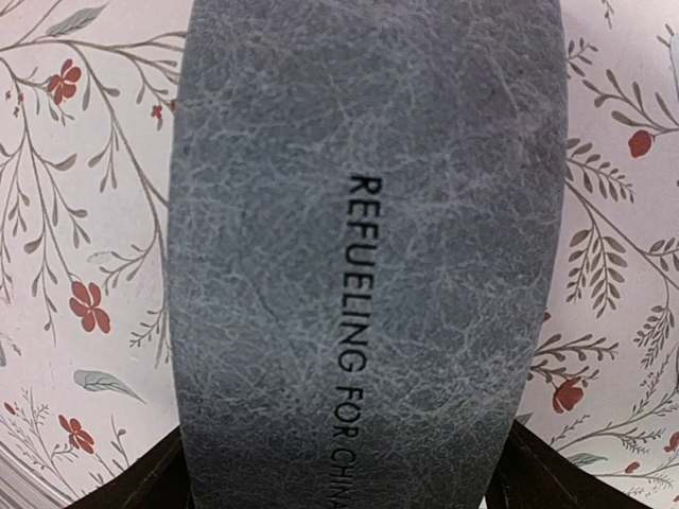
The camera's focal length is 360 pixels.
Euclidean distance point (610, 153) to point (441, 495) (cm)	9.7
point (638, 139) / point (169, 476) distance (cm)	15.4
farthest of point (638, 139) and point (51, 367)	point (51, 367)
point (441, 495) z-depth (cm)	6.1
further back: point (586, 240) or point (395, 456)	point (586, 240)
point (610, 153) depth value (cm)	7.9
